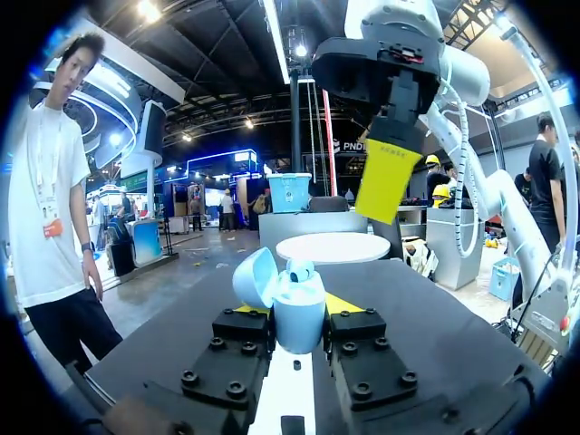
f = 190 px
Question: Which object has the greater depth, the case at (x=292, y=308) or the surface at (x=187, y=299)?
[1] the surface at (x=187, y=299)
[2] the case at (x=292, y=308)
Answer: 1

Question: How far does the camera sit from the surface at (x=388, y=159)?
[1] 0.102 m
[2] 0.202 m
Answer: 1

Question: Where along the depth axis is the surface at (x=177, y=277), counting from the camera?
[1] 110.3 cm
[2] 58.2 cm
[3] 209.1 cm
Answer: 3

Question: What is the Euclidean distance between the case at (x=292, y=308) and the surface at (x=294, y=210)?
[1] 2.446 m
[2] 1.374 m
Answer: 2

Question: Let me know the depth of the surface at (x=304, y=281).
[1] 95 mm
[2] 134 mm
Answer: 1

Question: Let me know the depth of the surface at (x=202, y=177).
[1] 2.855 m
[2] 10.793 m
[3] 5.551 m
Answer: 3

